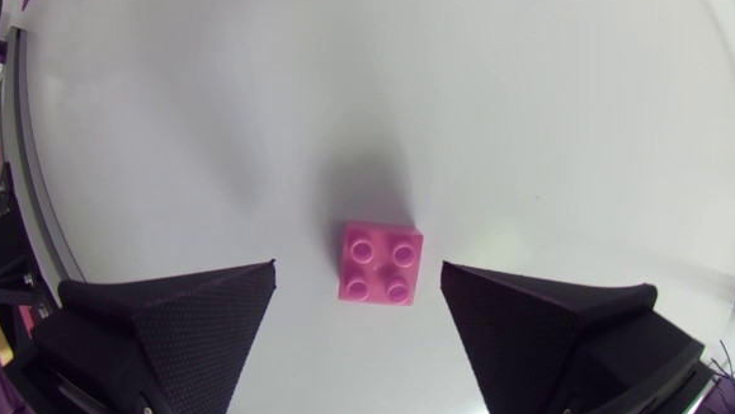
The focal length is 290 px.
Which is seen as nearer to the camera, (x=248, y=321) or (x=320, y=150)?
(x=248, y=321)

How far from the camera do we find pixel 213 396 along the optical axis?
58mm

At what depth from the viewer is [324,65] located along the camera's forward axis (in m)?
0.123

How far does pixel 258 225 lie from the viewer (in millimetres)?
131

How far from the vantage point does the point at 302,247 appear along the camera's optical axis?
0.132m

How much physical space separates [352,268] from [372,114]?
0.068m

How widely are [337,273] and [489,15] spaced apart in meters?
0.156

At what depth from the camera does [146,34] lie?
0.389 feet

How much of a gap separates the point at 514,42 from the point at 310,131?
0.385 feet

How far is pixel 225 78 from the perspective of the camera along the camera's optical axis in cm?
12.3

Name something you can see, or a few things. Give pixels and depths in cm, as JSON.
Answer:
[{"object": "loose brick", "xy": [380, 263], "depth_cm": 11.2}]

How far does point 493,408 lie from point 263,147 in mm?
138

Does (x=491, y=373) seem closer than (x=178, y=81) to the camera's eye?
Yes

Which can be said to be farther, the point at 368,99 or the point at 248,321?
the point at 368,99

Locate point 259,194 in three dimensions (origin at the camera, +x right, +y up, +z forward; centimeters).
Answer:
(-5.1, 0.5, 13.0)

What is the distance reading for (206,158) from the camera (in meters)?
0.127

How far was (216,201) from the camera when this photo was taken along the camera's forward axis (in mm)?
130

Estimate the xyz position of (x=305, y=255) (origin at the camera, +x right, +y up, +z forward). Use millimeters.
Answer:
(-29, -23, 133)
